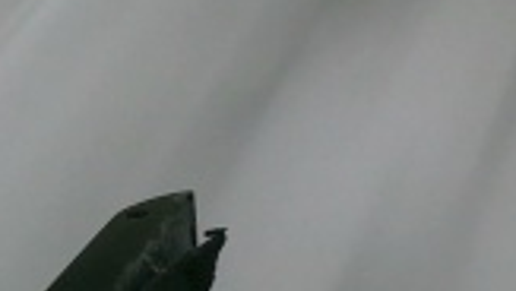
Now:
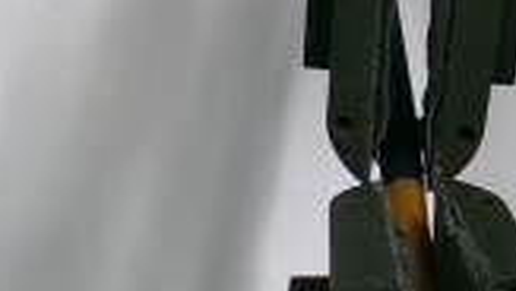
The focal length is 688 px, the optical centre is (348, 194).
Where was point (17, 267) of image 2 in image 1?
[260, 112]
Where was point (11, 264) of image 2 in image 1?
[255, 108]
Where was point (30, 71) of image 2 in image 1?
out of view
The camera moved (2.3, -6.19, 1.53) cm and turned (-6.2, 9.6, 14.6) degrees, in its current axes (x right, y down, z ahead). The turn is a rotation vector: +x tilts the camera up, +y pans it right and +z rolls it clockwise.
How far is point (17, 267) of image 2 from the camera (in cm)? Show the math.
Match in image 1: (260, 112)
Lens distortion: small
Without the rotation = (260, 112) rotated by (6.2, -9.6, -14.6) degrees = (109, 73)
Shift in y = 73 - 267 = -194 px
Pixels from centre = 73 - 194 = -121 px
Depth = (focal length × move down - pixels from centre × move ahead) / shift = (688 × (-6.19) - (-121) × 1.53) / (-194) = (-4258.72 - (-185.13)) / (-194) = -4073.59 / (-194) = 21.0 cm
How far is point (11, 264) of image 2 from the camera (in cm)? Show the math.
Match in image 1: (255, 108)
Lens distortion: small
Without the rotation = (255, 108) rotated by (6.2, -9.6, -14.6) degrees = (102, 70)
Shift in y = 70 - 264 = -194 px
Pixels from centre = 70 - 194 = -124 px
Depth = (focal length × move down - pixels from centre × move ahead) / shift = (688 × (-6.19) - (-124) × 1.53) / (-194) = (-4258.72 - (-189.72)) / (-194) = -4069 / (-194) = 21.0 cm
